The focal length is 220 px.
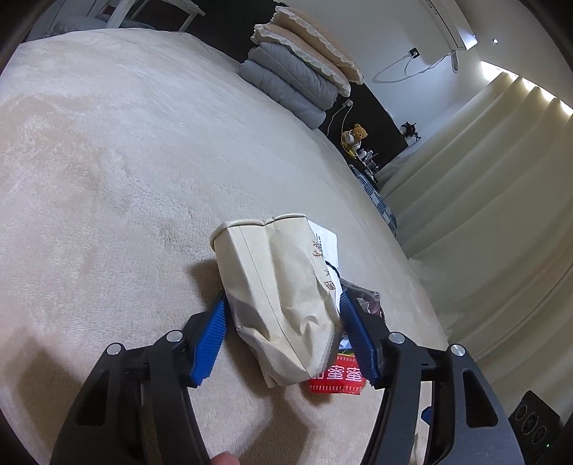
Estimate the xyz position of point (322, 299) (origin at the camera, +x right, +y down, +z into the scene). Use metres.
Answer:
(0.018, 0.030, 0.109)

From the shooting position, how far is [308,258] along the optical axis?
0.387 feet

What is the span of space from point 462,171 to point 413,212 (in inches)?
21.62

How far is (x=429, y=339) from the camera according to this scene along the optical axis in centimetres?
44.9

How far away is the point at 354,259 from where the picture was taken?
0.313 meters

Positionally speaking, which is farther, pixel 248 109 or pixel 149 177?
pixel 248 109

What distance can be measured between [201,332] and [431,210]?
5.640ft

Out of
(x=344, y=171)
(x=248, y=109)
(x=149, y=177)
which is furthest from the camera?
(x=344, y=171)

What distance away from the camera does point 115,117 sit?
125 millimetres

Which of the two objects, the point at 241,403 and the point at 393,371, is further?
the point at 241,403

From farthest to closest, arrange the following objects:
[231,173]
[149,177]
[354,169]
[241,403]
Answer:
[354,169] → [231,173] → [149,177] → [241,403]

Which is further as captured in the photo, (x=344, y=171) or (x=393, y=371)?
(x=344, y=171)

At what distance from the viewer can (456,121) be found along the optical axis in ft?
4.325

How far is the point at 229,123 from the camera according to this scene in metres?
0.299

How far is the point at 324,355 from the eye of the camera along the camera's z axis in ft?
0.304

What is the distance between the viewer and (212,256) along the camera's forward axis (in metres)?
0.138

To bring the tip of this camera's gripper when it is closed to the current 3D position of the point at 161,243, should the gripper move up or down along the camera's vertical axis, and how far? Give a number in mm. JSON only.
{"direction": "up", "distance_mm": 33}

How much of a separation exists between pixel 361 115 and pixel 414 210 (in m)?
0.924

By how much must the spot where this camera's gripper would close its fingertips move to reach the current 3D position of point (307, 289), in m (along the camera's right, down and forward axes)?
(0.010, -0.010, -0.023)

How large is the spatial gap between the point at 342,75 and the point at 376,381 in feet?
4.852

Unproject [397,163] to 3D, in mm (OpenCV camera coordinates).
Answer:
(1042, -726, 1832)

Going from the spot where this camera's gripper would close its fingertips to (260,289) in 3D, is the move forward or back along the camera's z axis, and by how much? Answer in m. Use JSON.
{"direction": "back", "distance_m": 0.029}

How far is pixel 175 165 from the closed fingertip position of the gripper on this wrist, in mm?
134

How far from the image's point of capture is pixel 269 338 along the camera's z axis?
0.093 metres

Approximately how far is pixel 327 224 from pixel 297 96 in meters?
1.102

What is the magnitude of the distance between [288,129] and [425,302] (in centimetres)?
74.3

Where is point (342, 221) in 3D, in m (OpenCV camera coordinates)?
(0.095, -0.031, 0.373)
